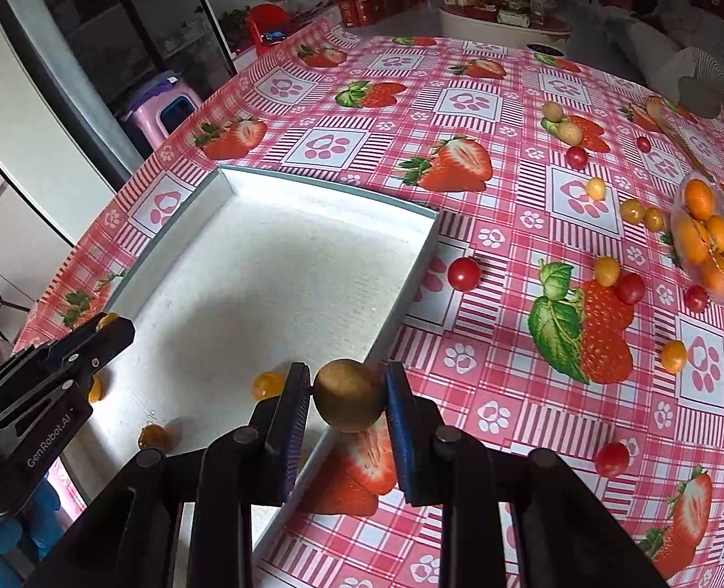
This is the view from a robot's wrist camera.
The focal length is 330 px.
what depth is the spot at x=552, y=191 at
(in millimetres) 232 mm
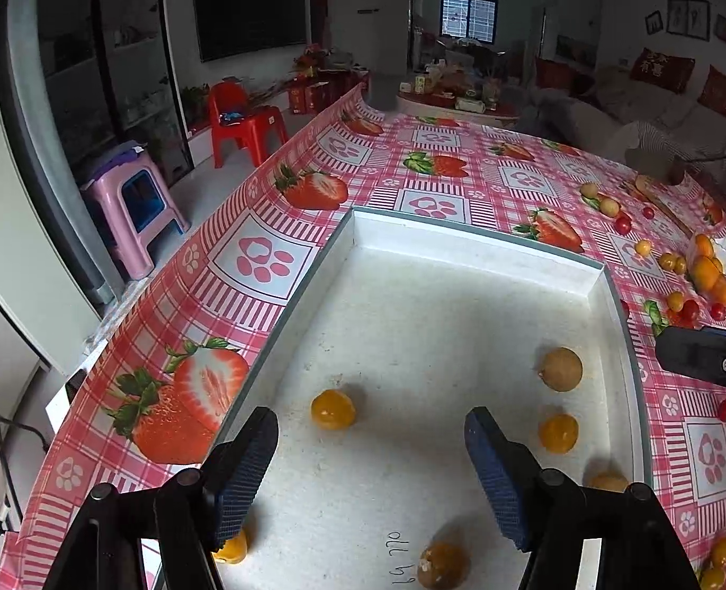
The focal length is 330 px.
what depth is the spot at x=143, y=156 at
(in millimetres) 962 mm
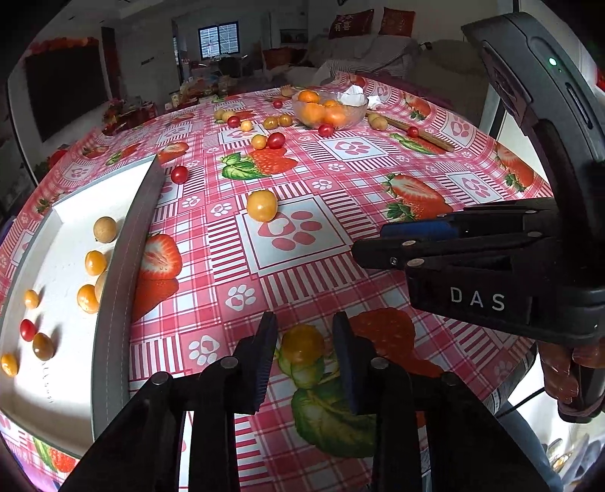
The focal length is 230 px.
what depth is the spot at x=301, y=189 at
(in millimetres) 211 mm
